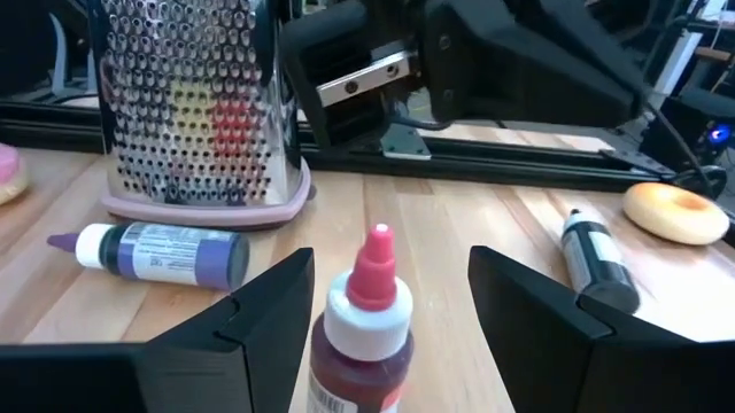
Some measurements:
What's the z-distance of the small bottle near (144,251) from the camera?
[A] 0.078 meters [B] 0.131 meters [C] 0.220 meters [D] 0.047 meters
[C] 0.220 meters
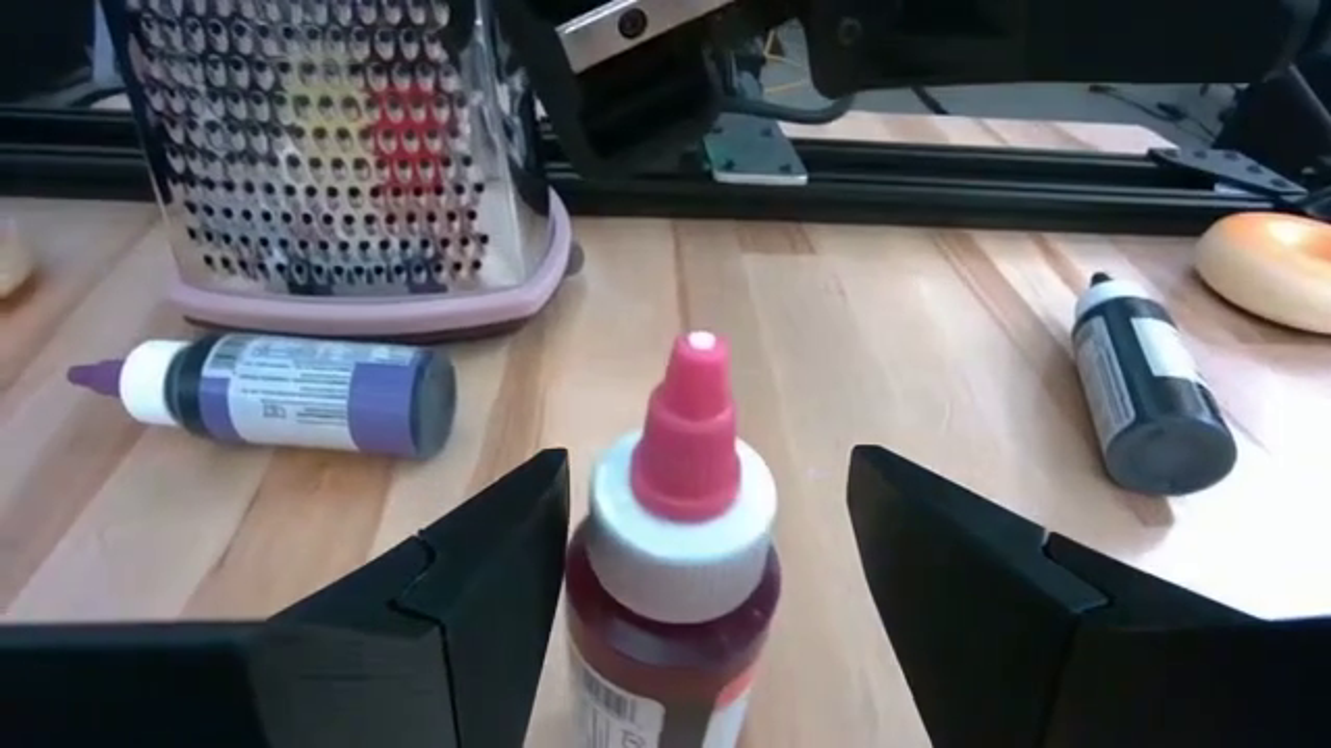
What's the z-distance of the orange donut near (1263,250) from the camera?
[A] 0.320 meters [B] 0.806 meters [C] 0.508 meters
[A] 0.320 meters
